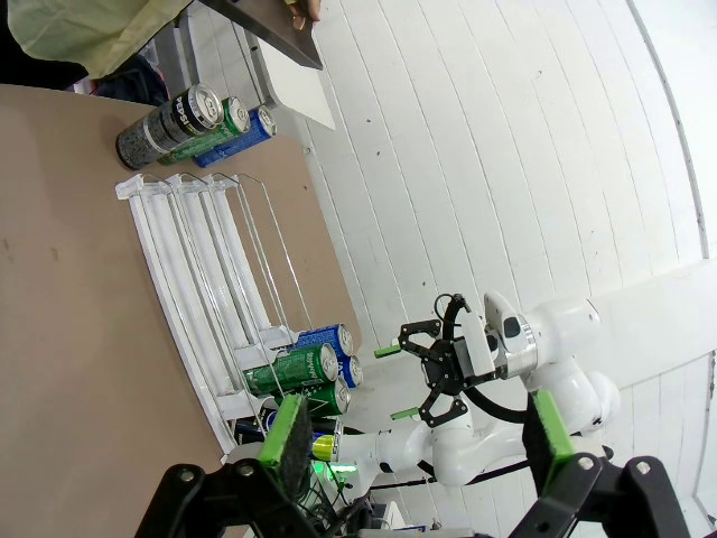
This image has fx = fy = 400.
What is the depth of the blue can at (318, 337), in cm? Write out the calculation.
True span ≈ 8.5 cm
Opposite edges: (299, 333), (352, 344)
Apparent span = √((352 − 299)² + (344 − 333)²) = 54 px
Distance from the camera = focal length × true span ÷ apparent span = 400 × 8.5 ÷ 54 = 63.0 cm
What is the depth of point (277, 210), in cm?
83.1
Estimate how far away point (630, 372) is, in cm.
185.5
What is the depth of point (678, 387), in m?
1.850
